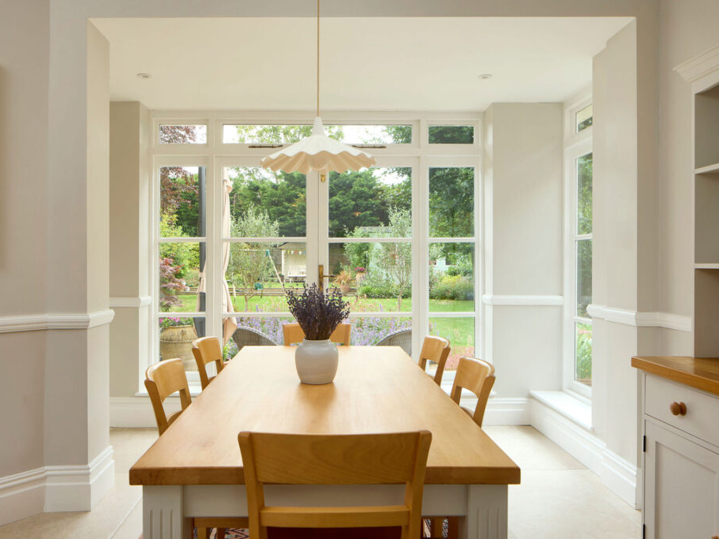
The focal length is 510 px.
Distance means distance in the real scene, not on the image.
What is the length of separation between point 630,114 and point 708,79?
0.89 m

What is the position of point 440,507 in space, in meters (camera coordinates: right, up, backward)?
(0.21, -0.61, -1.29)

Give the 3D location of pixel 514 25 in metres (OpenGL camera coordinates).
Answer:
(0.88, 1.39, -2.89)

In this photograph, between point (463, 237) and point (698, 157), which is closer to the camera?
point (698, 157)

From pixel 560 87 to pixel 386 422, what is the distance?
324 cm

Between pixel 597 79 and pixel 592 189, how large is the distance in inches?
29.4

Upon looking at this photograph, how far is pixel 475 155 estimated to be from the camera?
4514 millimetres

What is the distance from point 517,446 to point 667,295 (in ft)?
5.43

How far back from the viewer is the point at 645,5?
279 centimetres

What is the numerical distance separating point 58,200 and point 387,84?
2329mm

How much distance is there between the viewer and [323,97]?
162 inches

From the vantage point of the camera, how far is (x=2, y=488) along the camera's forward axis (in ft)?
8.62

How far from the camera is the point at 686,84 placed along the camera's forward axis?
255cm

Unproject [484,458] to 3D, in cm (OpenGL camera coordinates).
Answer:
(32, -49, -130)

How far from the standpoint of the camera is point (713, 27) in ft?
7.79

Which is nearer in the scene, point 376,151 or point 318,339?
point 318,339

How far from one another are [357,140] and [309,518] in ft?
12.3

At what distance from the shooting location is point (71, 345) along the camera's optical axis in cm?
280

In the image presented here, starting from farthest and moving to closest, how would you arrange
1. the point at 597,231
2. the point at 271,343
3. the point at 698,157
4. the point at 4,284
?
the point at 271,343, the point at 597,231, the point at 4,284, the point at 698,157

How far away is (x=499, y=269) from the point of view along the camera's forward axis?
424 cm

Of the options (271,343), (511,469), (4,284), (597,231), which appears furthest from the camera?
(271,343)

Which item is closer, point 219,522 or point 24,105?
point 219,522

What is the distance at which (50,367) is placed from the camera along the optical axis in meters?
2.79
